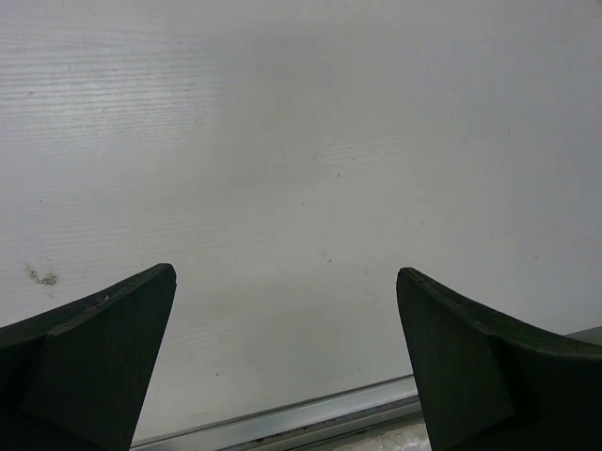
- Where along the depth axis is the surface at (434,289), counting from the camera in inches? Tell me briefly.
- The surface at (434,289) sits about 4.4 inches away.
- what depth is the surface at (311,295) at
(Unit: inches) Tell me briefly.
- It's about 12.3 inches away.
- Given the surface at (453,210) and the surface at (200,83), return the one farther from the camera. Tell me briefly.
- The more distant is the surface at (453,210).
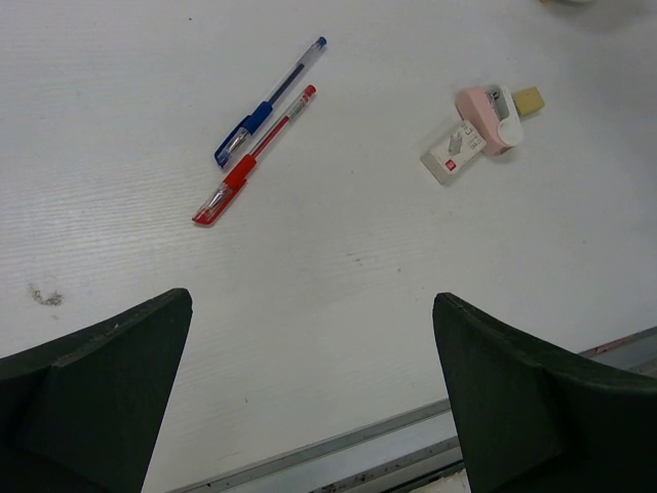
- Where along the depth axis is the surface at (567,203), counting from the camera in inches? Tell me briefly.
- The surface at (567,203) sits about 14.8 inches away.
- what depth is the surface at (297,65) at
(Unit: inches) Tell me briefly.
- It's about 13.1 inches away.
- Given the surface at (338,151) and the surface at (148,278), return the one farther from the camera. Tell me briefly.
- The more distant is the surface at (338,151).
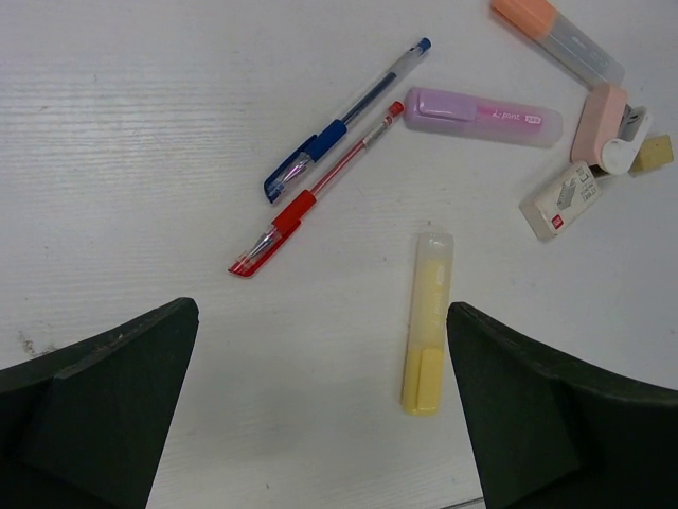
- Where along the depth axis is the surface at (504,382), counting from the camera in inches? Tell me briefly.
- The surface at (504,382) sits about 3.9 inches away.
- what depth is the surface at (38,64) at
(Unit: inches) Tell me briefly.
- It's about 8.5 inches away.
